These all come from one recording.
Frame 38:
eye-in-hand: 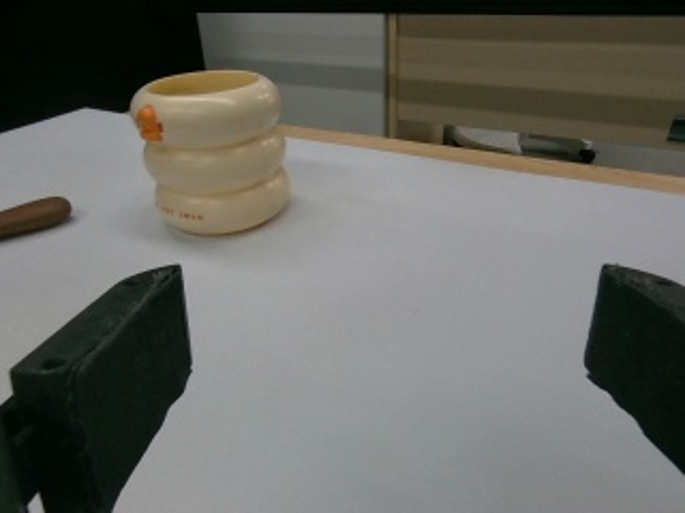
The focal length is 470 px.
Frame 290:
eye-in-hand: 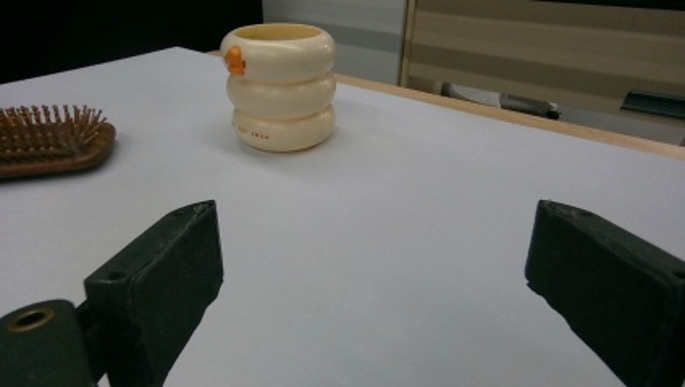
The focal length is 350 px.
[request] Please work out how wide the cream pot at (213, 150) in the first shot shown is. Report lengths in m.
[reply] 0.097
